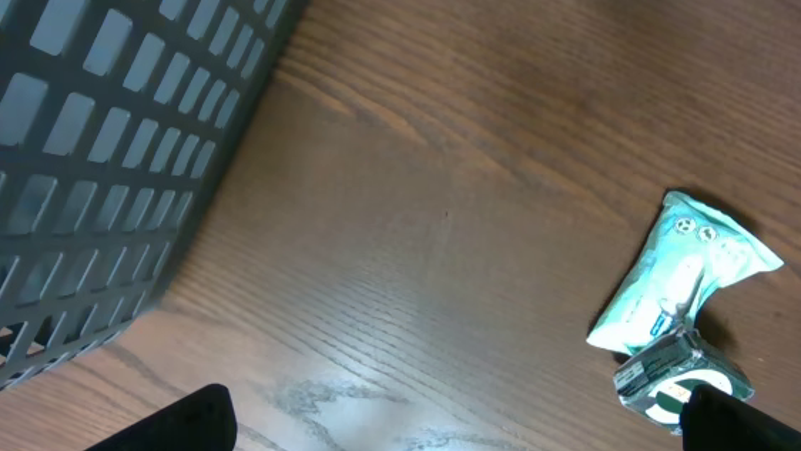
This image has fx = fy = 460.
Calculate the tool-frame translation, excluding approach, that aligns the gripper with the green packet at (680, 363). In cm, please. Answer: 14.3 centimeters right, 11.9 centimeters down
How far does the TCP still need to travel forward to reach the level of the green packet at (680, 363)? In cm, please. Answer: about 15.8 centimeters
